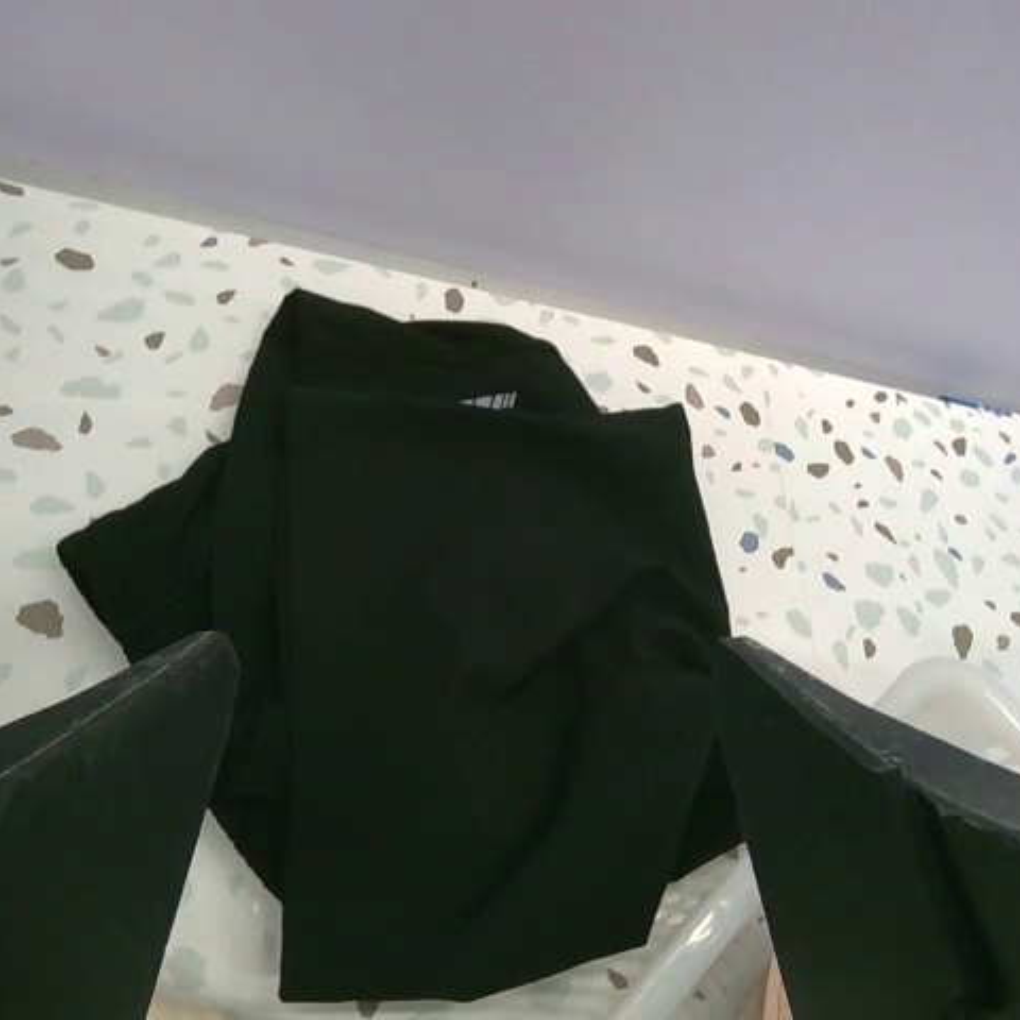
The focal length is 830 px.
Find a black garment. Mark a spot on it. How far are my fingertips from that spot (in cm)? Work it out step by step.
Where the fingertips would meet: pixel (473, 654), depth ≈ 14.8 cm
Black garment: pixel (466, 596), depth ≈ 34.5 cm
Ahead = object depth − fingertip depth = 34.5 − 14.8 = 19.7 cm
Right of the fingertips ≈ -1.4 cm
Down from the fingertips ≈ 0.8 cm
Total distance = √(ahead² + right² + down²) = √(19.7² + (-1.4)² + 0.8²) = 19.8 cm
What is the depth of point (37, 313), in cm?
40.8
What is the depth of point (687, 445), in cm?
44.6
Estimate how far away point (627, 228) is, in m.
0.503
